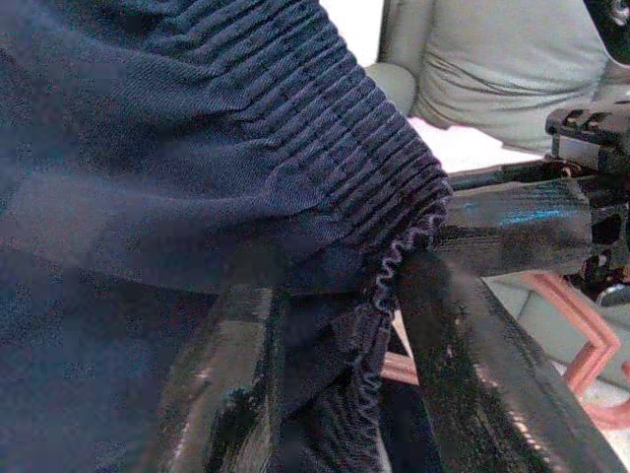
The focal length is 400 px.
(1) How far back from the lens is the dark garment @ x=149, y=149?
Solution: The dark garment @ x=149, y=149 sits about 10.5 centimeters away.
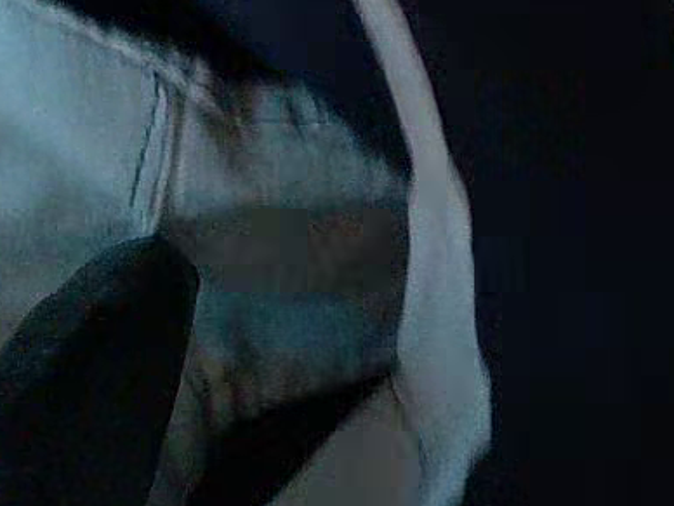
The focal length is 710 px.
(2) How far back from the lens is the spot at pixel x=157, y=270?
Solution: The spot at pixel x=157, y=270 sits about 9.4 centimeters away.
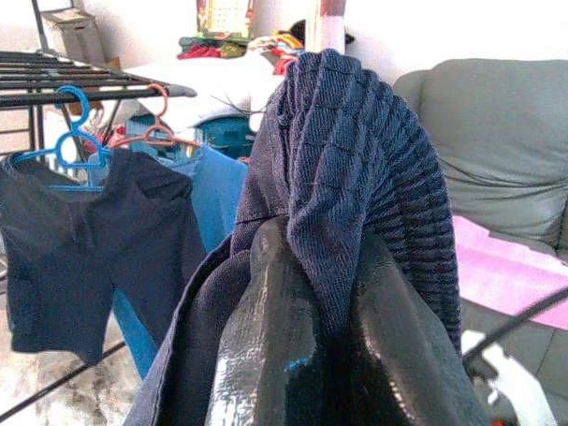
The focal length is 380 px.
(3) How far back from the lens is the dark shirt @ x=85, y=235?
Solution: The dark shirt @ x=85, y=235 sits about 65.1 centimeters away.
